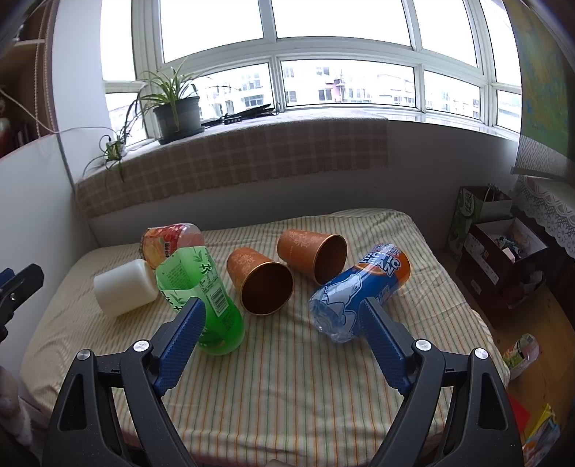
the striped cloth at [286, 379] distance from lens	0.199 m
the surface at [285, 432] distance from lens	0.147 m
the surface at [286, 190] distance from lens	0.542 m
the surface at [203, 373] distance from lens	0.206 m
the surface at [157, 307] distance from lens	0.294 m
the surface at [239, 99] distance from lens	1.085 m
